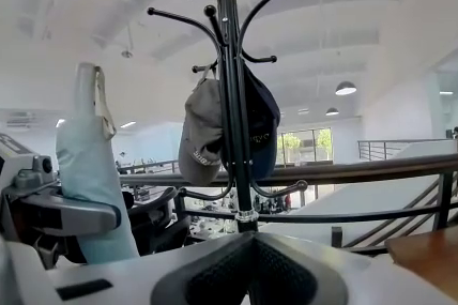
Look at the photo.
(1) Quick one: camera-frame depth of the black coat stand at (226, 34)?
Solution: That's 33.6 cm.
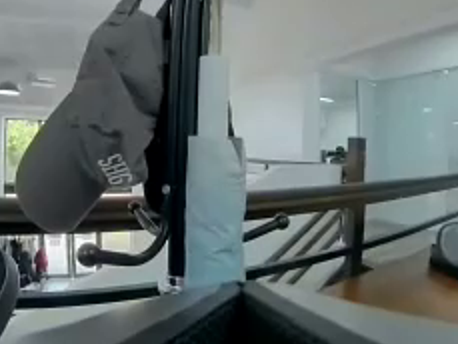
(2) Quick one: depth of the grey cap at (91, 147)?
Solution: That's 30.8 cm.
